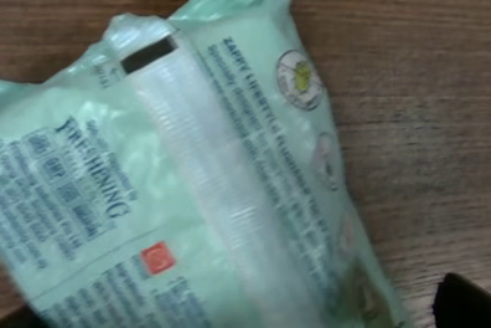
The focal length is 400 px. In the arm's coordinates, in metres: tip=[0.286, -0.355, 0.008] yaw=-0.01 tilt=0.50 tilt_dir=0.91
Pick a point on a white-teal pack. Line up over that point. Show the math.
White-teal pack: pixel (138, 174)
Where the gripper would land: (264, 297)
Offset right in the picture ≈ -0.028 m
Offset up in the picture ≈ 0.032 m
Picture right, in the arm's axes = (cos(yaw), sin(yaw)) = (cos(-0.01), sin(-0.01)) = (1.000, -0.010)
Picture up, in the arm's axes = (-sin(yaw), cos(yaw)) = (0.010, 1.000)
Move = offset right × picture right + offset up × picture up = -0.028 × (1.000, -0.010) + 0.032 × (0.010, 1.000) = (-0.028, 0.032) m
Goal = tip + move = (0.286, -0.355) + (-0.028, 0.032) = (0.258, -0.323) m
Distance to move = √((-0.028)² + 0.032²) = 0.043 m
Already lined up (within 0.02 m)? 0.043 ≥ 0.02, so no
